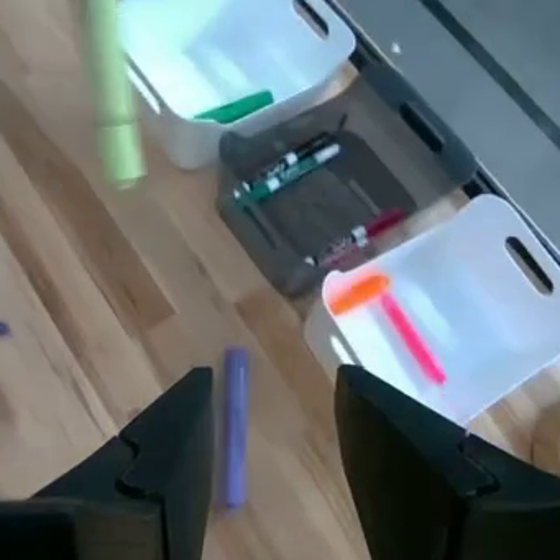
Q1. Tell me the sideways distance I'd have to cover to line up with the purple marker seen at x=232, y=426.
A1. 9 mm left

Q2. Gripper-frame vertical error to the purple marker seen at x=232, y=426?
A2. 186 mm down

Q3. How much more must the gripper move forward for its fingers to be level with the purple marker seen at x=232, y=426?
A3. 258 mm

